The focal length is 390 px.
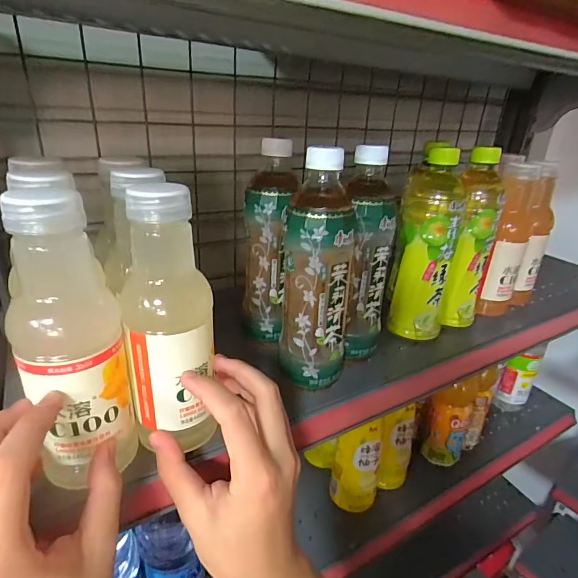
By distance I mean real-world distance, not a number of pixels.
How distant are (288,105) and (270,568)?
1.694ft

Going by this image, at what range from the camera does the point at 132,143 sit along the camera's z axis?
52.4 cm

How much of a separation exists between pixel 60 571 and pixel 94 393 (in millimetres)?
93

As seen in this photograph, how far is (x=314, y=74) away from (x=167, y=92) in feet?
0.659

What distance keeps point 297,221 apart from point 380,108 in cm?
39.8

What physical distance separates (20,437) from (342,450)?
42.5 cm

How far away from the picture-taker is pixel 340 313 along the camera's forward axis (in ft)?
1.170

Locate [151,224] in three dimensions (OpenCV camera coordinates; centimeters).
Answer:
(-8.8, -4.1, 25.3)

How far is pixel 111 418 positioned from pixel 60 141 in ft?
1.294

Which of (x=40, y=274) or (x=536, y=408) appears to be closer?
(x=40, y=274)

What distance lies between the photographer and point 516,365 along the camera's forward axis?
2.425 feet

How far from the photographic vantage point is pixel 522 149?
79.4cm

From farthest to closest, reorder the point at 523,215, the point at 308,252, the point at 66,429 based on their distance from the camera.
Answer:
the point at 523,215 > the point at 308,252 > the point at 66,429

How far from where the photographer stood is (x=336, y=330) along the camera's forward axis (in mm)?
362

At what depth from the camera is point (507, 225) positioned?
51.1cm

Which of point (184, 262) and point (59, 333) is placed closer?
point (59, 333)

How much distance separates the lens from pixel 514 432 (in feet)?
2.440

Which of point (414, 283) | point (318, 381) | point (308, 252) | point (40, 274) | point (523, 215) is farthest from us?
point (523, 215)

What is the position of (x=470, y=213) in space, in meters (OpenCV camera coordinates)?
(0.209, -0.087, 0.452)

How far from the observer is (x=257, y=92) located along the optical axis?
1.719 feet

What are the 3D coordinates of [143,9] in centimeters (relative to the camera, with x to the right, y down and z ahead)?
(-14.2, -27.2, 38.3)

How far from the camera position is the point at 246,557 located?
24.7 centimetres

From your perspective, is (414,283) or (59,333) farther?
(414,283)
